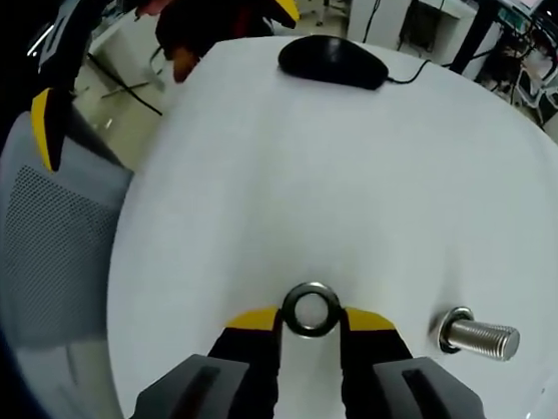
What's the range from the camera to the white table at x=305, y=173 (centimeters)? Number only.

14.6

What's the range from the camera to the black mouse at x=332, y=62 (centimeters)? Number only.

15.6

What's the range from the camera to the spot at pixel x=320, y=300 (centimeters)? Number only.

11.8

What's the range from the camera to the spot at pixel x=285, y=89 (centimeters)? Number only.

17.6

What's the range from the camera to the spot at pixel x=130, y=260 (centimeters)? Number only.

14.4

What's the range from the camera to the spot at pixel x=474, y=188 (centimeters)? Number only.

12.5

